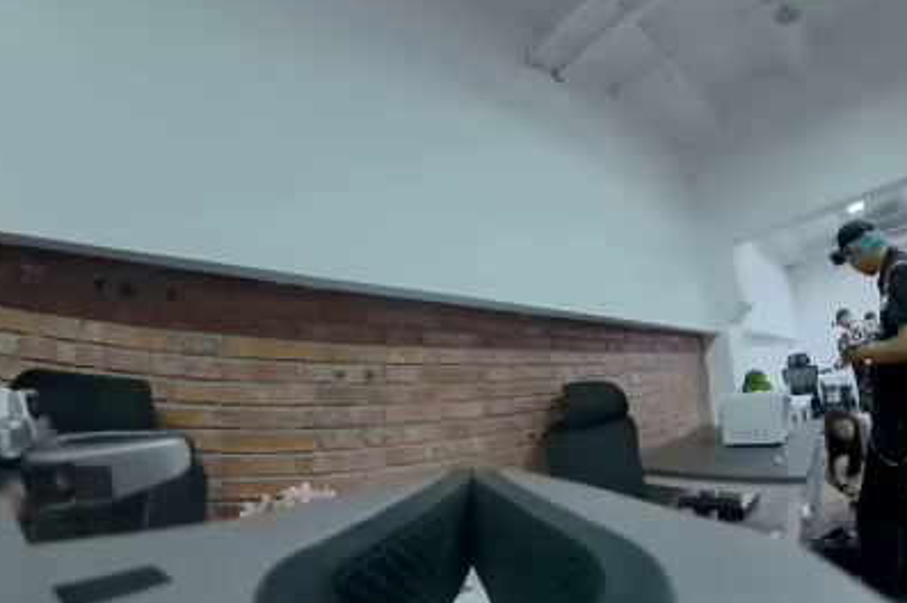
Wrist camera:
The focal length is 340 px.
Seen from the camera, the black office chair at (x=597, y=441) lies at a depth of 1238 millimetres.
